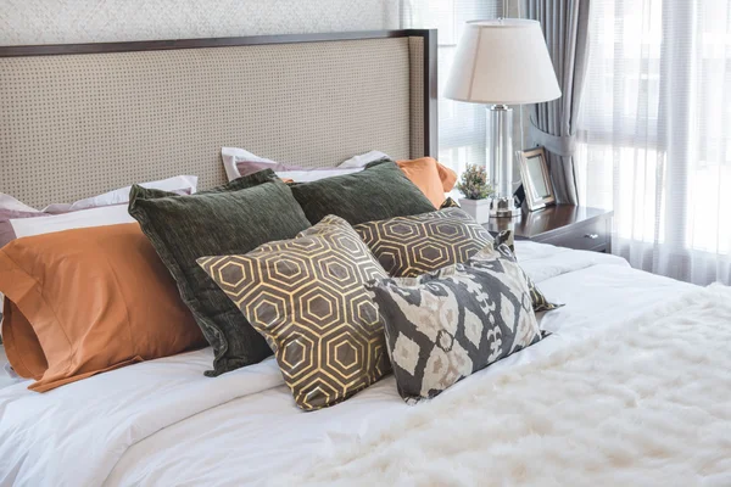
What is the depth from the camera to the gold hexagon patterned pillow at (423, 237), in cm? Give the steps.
Edge pixels: (372, 253), (490, 232)
Physical size across the line of sight ≈ 32.5 cm
Size in pixels = sqrt((490 - 372)^2 + (253 - 232)^2) = 120 px
Focal length ≈ 840 px
Distance = focal length * physical size / size in pixels = 840 * 32.5 / 120 = 227.5 cm
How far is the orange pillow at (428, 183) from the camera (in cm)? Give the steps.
Edge pixels: (397, 160), (439, 207)
Physical size across the line of sight ≈ 22.3 cm
Size in pixels = sqrt((439 - 397)^2 + (207 - 160)^2) = 63 px
Distance = focal length * physical size / size in pixels = 840 * 22.3 / 63 = 297.3 cm
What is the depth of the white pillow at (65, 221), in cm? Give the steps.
Edge pixels: (13, 229), (129, 213)
Physical size across the line of sight ≈ 30.3 cm
Size in pixels = sqrt((129 - 13)^2 + (229 - 213)^2) = 117 px
Distance = focal length * physical size / size in pixels = 840 * 30.3 / 117 = 217.5 cm
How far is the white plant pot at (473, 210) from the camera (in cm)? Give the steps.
Edge pixels: (458, 201), (490, 201)
Physical size across the line of sight ≈ 12.9 cm
Size in pixels = 490 - 458 = 32 px
Distance = focal length * physical size / size in pixels = 840 * 12.9 / 32 = 338.6 cm
